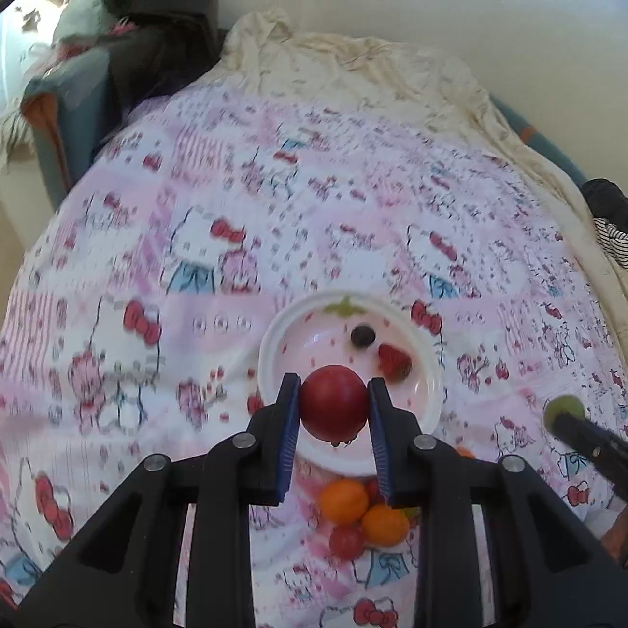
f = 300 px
(1) Test: the strawberry located at 394,361 width greater than 0.6 inches? Return JSON.
Solution: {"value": true}
(2) I want the one farther from the camera, the dark berry located at 363,335 or the green fruit located at 566,406. Return JSON.
Solution: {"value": "dark berry"}
(3) The small red fruit located at 346,541 or the pink plate located at 430,387, farther from camera? Return JSON.
Solution: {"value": "pink plate"}
(4) the pink cartoon-print cover located at 137,290 vs the strawberry located at 394,361, which is further away
Return JSON.
Solution: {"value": "strawberry"}
